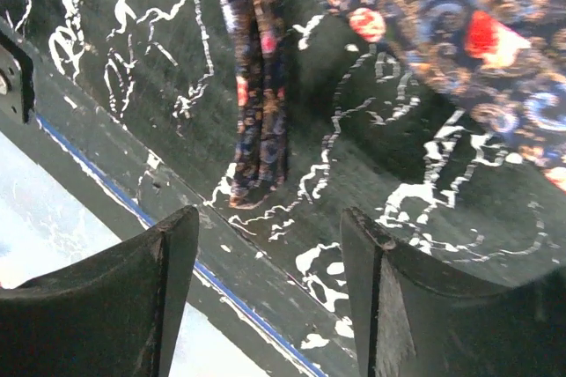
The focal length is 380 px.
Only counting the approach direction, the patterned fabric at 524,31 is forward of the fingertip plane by two centimetres.
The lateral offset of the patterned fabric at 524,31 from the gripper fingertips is eight centimetres to the right.
